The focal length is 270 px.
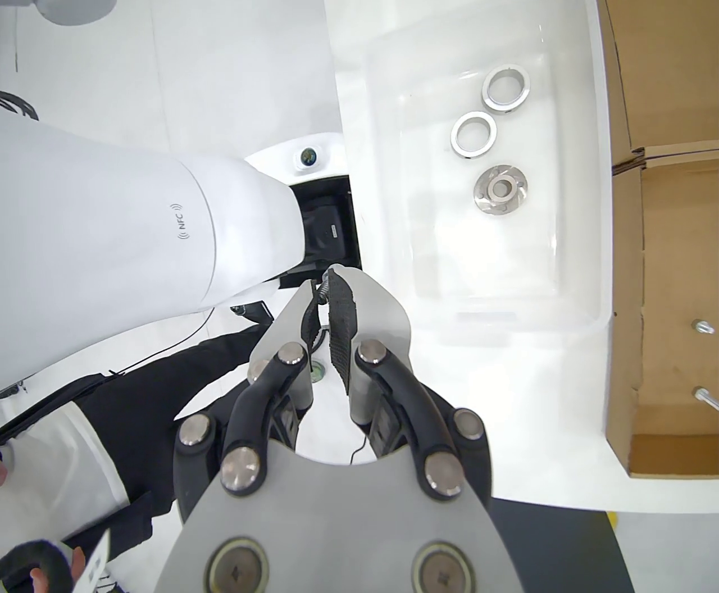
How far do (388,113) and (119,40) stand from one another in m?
2.194

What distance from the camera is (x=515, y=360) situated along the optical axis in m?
0.341

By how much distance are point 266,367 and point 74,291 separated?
254 millimetres

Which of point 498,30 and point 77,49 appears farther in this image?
point 77,49

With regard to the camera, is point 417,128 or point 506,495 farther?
point 506,495

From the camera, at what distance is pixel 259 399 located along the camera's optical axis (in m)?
0.073

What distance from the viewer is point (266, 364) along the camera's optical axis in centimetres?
8.6

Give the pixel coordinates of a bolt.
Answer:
(322, 290)

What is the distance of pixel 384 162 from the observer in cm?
36.2

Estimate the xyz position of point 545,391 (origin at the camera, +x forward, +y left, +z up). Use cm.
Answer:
(33.1, -26.1, -13.4)

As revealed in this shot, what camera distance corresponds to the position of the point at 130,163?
27.3 cm

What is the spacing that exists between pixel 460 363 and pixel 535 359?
0.092m

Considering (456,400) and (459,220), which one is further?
(456,400)

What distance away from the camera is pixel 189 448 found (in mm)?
65

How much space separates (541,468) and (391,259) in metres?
0.358

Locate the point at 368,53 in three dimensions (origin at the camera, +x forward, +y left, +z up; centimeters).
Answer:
(34.3, -3.4, 31.0)

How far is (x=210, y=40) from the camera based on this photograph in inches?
46.43

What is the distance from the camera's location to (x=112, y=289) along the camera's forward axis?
0.255 meters
